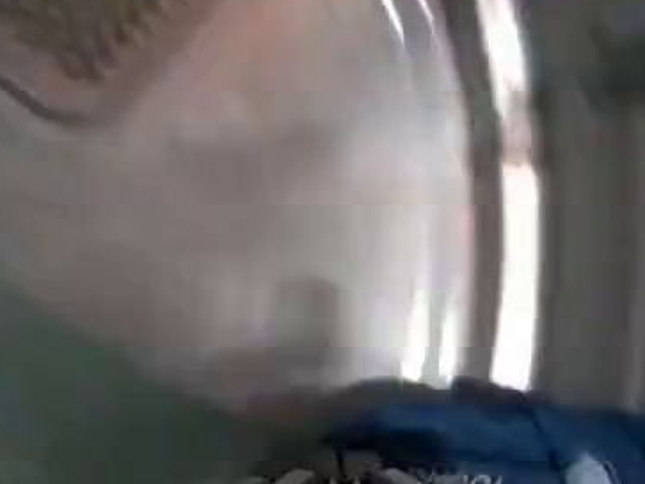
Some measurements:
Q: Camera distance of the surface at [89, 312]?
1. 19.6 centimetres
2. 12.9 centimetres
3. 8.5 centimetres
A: 1
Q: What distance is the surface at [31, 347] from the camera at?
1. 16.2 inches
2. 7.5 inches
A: 2
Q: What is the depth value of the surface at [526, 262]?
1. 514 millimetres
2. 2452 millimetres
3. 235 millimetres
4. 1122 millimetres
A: 3
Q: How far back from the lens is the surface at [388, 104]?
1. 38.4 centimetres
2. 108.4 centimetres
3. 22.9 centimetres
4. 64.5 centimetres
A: 3
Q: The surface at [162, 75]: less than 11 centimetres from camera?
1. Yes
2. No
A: 2
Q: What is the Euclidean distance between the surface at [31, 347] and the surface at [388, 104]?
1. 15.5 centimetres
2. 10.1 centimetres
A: 1
